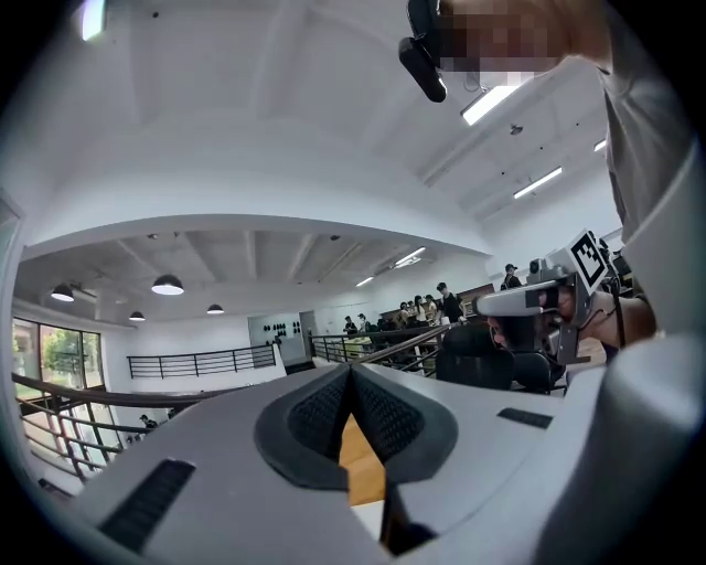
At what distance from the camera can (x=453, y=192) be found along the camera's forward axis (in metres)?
2.896

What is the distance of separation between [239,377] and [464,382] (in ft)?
21.110

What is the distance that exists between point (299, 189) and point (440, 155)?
242.6 cm

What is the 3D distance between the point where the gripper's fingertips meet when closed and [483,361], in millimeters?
944

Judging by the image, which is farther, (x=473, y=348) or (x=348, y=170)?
(x=348, y=170)

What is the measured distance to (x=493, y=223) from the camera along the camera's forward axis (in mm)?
3392

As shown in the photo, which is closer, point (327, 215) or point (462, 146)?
point (327, 215)

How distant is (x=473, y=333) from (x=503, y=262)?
160.29 inches

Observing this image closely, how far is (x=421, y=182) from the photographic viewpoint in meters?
2.575

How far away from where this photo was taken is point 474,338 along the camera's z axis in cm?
74.2

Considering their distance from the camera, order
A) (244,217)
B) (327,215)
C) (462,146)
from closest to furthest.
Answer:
(244,217)
(327,215)
(462,146)

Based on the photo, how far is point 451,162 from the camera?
6.907 ft

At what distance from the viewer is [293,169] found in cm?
136.8

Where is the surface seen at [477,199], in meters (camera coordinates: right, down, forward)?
(2.913, -1.925, 3.054)

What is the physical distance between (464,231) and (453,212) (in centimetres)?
43.0

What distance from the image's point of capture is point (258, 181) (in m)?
1.151

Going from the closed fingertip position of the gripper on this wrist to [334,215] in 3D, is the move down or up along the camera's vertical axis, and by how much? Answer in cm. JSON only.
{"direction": "up", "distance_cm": 63.5}

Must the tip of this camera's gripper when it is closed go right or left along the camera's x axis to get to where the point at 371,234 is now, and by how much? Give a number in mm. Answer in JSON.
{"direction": "right", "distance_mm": 208}

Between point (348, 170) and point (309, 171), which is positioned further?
point (348, 170)

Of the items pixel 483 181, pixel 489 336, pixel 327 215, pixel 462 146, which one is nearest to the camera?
pixel 489 336

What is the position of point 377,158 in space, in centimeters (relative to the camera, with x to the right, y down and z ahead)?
(41.5, -188.0, 215.8)

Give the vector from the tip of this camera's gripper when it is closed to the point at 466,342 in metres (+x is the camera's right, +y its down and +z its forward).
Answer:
(0.632, 0.279, 0.677)

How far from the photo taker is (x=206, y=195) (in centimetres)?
90.9

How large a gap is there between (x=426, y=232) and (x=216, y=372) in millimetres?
7436

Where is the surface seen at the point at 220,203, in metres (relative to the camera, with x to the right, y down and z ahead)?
(-0.928, -0.566, 0.945)

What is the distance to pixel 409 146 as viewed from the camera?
6.547 ft

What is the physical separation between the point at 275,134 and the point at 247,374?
6.624 metres
